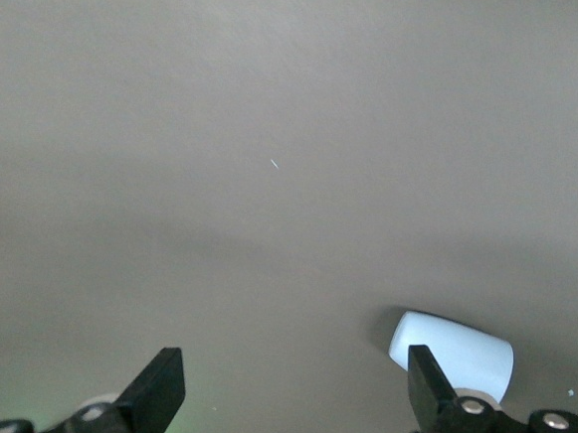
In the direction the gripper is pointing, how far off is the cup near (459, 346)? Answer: 0.202 m.
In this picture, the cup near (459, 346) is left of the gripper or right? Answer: Right.
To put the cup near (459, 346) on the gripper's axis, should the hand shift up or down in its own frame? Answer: Down.
